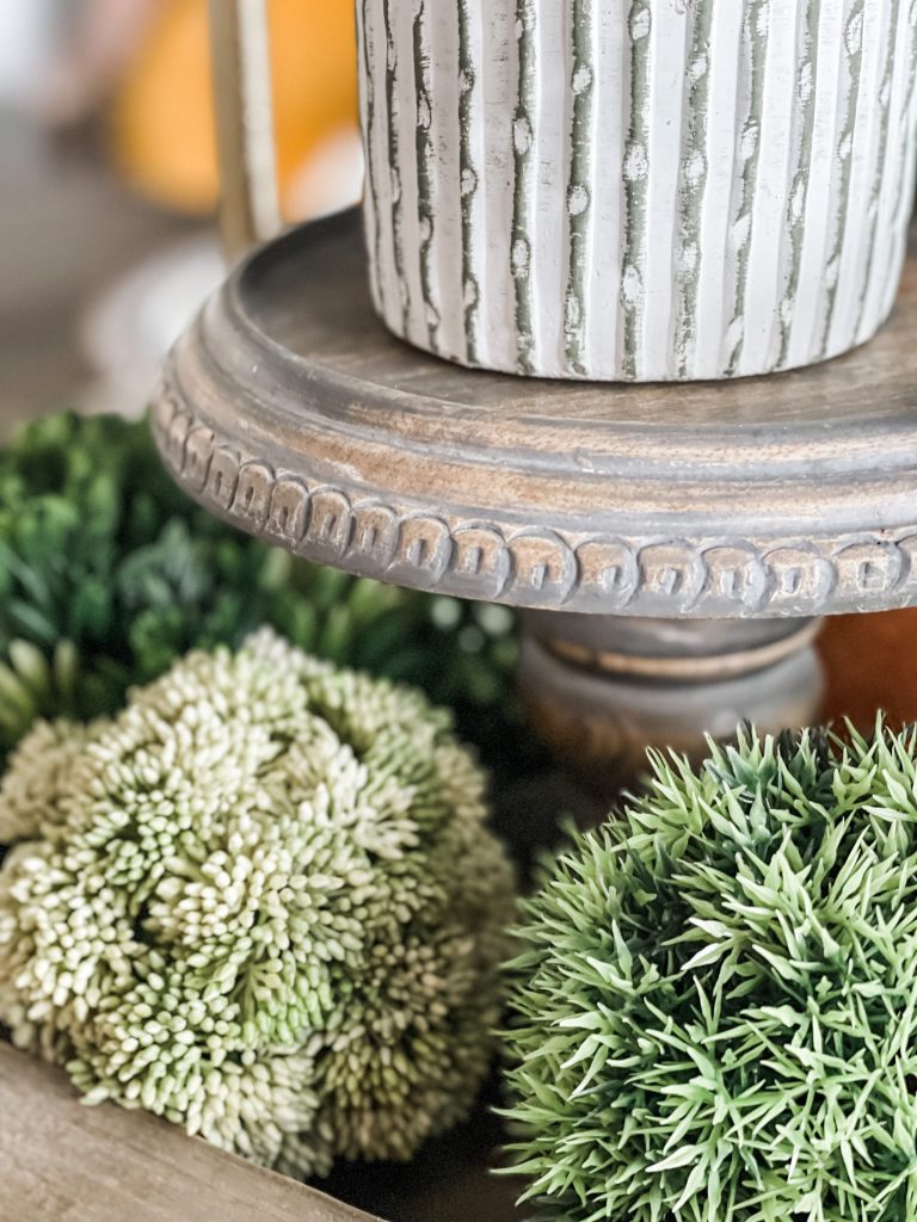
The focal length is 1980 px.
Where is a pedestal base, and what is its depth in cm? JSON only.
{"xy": [662, 685], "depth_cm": 49.4}
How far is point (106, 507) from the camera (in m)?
0.553
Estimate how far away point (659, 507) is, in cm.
41.9
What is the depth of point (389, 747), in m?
0.488
